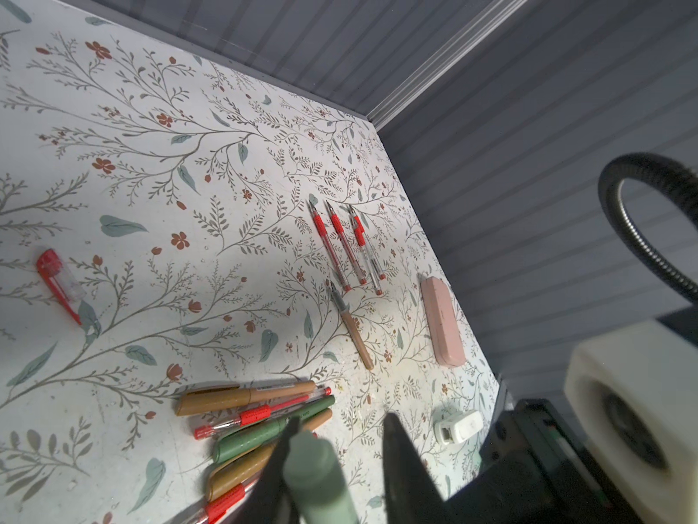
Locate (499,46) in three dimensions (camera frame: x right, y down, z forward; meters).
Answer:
(0.335, -0.451, 0.664)

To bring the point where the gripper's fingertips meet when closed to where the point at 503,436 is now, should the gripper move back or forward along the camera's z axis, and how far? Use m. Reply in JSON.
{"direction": "forward", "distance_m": 0.045}

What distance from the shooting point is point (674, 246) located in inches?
22.49

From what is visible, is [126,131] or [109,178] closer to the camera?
[109,178]

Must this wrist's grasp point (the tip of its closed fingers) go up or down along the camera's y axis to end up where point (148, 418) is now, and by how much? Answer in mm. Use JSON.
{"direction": "down", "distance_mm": 53}

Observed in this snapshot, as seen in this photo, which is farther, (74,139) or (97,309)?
(74,139)

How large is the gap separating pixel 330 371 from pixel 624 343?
0.30m

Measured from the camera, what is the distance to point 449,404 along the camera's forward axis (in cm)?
52.2

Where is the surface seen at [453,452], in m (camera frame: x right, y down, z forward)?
(0.166, 0.285, 0.473)

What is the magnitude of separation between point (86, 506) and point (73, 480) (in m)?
0.02

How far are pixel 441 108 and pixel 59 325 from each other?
0.81m

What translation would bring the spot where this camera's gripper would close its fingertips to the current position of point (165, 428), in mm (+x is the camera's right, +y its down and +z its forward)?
(-129, 62, 112)

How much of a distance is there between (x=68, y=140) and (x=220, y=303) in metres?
0.17

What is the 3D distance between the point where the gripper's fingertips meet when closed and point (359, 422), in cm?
28.7

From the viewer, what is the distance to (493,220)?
2.393 feet

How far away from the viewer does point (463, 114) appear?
72.4 centimetres

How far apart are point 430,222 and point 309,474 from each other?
0.79m

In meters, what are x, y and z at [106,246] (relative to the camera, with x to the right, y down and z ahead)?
(-0.188, -0.011, 0.222)

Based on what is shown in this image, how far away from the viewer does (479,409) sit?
1.978 ft

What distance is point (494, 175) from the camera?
2.330 feet

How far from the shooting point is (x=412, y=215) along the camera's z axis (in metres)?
0.74

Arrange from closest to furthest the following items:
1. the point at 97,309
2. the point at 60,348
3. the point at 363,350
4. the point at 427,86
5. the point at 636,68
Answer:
the point at 60,348 < the point at 97,309 < the point at 363,350 < the point at 636,68 < the point at 427,86

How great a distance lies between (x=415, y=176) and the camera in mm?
813

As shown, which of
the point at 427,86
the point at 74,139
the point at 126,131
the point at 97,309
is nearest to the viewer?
the point at 97,309

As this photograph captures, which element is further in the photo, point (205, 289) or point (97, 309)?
point (205, 289)

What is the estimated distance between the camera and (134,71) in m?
0.30

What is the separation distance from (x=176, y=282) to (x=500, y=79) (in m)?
0.76
